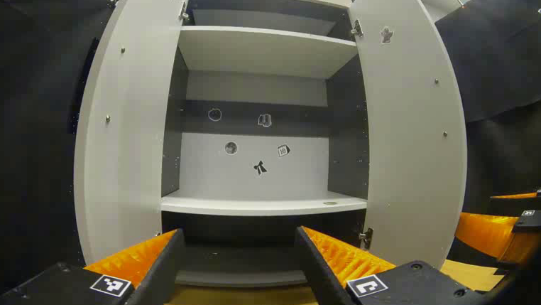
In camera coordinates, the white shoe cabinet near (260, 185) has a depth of 70.3 cm.
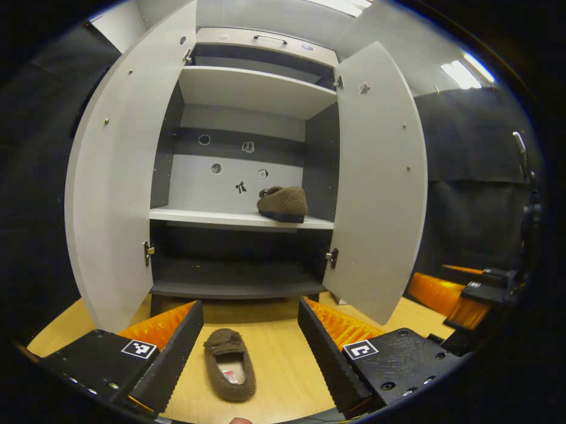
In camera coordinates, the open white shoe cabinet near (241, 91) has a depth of 48.7 cm.
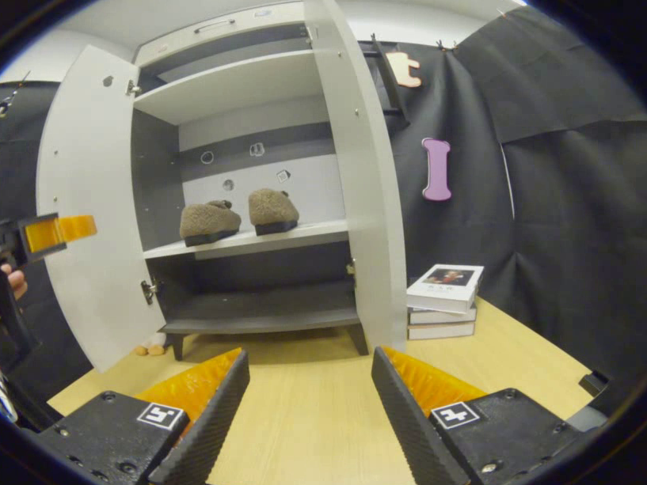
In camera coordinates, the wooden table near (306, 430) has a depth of 30.8 cm.
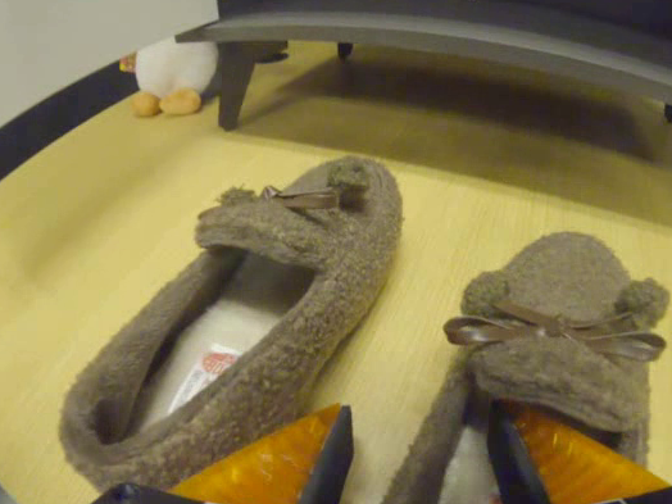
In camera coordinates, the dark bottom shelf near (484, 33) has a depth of 22.5 cm.
